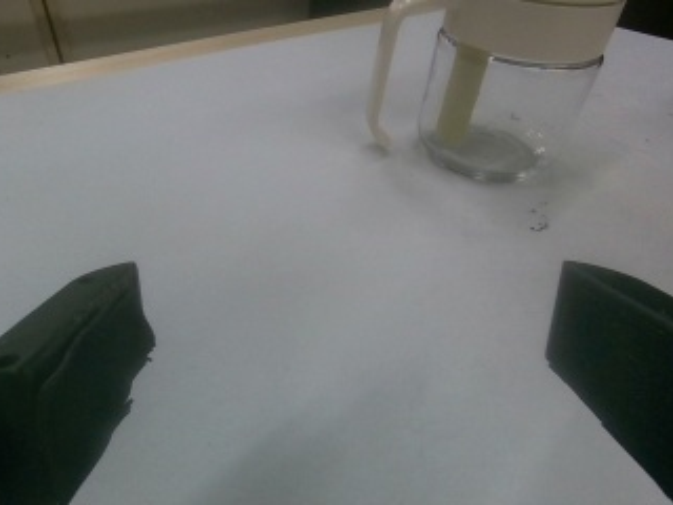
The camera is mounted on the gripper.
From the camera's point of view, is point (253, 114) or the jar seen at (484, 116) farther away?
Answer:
Point (253, 114).
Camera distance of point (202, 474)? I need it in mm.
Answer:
Roughly 133 mm.
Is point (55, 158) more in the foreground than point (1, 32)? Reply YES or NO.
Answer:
YES.
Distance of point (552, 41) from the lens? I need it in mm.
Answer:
Roughly 214 mm.
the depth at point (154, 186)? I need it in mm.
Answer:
Roughly 236 mm.
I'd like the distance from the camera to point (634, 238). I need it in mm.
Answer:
Roughly 241 mm.
